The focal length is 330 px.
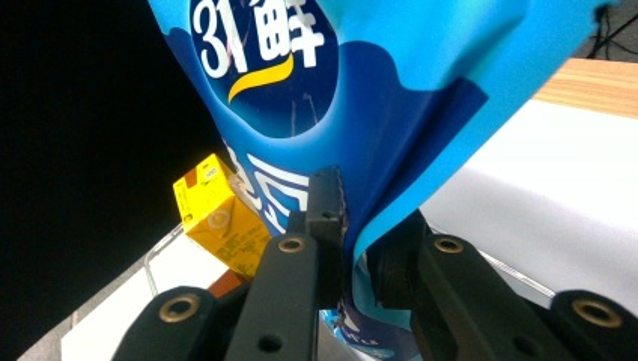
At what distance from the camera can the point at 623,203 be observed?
8.27 inches

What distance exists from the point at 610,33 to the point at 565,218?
4.589 feet

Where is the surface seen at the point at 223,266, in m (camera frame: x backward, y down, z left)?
(-0.333, 0.089, 0.097)

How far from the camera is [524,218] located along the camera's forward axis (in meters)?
0.23

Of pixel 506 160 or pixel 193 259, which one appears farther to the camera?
pixel 193 259

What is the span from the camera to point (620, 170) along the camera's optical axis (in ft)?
0.74

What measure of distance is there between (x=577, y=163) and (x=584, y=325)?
24.4 cm

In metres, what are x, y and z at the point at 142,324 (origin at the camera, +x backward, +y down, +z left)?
(-0.054, 0.024, 0.029)

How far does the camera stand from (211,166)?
244mm

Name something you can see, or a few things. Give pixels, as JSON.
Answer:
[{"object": "glossy blue film", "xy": [391, 91]}]

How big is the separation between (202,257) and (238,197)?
0.18 meters

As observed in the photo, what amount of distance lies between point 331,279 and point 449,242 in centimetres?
3.0

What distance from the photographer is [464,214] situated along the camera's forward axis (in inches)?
10.03

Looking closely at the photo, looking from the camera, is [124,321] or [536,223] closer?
[536,223]

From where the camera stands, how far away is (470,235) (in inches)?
9.50

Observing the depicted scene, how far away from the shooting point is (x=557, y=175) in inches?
9.53

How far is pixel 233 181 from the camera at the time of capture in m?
0.23

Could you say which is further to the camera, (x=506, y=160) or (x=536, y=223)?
(x=506, y=160)
